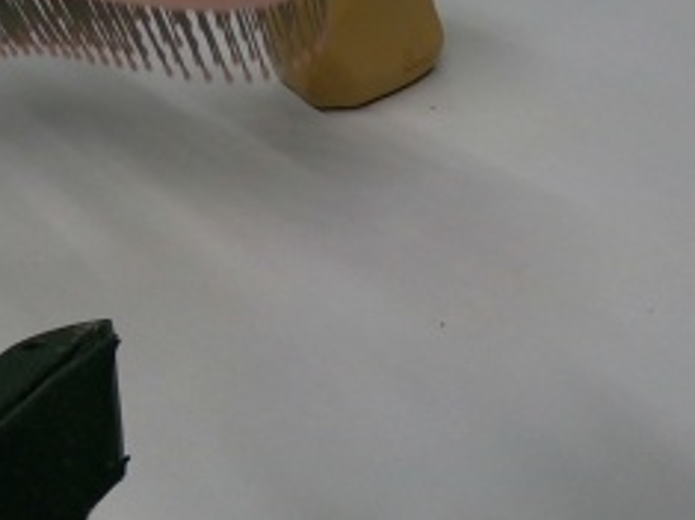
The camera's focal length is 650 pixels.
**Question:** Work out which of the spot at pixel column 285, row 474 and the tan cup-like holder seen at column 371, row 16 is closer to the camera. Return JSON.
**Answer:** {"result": "spot at pixel column 285, row 474"}

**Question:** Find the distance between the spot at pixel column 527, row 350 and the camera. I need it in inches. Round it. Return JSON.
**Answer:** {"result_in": 8}

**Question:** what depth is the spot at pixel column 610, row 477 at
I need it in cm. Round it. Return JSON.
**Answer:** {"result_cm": 16}

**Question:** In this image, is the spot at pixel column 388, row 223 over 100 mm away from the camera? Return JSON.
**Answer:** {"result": true}

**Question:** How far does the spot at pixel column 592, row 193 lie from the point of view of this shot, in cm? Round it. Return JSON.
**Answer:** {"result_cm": 24}

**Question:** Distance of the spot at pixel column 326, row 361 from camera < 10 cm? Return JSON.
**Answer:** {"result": false}

